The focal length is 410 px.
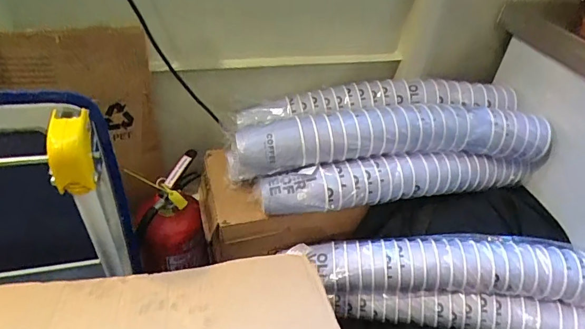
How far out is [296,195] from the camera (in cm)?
68.1

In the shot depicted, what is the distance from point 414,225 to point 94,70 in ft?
2.066

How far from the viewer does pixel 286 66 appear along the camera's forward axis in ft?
2.501

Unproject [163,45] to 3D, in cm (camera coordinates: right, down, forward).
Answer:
(-25.1, -23.2, 79.2)

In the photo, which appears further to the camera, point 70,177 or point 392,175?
point 392,175

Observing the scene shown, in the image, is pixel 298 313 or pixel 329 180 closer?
pixel 298 313

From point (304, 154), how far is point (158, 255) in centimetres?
38.1

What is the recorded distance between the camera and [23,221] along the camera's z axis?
60.3 cm

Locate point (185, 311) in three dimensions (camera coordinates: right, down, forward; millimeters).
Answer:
(-127, 175, 486)

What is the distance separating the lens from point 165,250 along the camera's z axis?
816 millimetres

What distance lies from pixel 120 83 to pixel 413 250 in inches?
22.52

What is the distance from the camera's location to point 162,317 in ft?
1.585

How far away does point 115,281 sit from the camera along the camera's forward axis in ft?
1.740

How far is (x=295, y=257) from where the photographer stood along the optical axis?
0.574 m

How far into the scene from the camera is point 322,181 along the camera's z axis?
68.3cm

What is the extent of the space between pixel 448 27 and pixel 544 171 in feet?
1.117

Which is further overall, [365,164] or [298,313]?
[365,164]

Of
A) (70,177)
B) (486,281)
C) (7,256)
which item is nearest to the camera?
(70,177)

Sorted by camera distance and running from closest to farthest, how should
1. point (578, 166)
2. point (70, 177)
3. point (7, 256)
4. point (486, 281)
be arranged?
point (70, 177) < point (7, 256) < point (486, 281) < point (578, 166)

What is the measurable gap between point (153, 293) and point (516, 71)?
2.567 ft

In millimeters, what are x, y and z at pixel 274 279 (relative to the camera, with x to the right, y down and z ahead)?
(-23, 151, 536)

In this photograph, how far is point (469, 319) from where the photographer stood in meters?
0.719

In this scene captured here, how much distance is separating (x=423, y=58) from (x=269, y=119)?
1.187 ft
